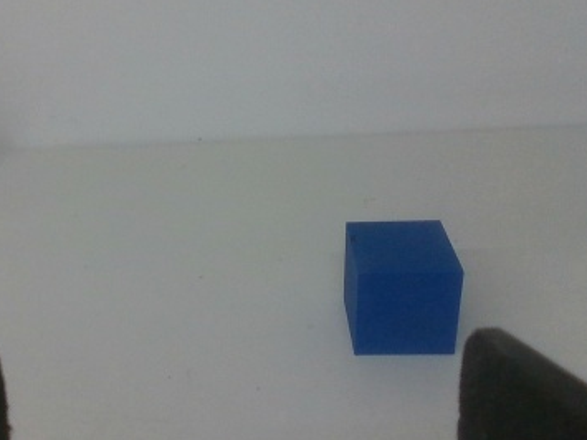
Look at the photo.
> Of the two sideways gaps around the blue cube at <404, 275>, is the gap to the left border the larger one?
yes
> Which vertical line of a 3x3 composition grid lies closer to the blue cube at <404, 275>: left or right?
right
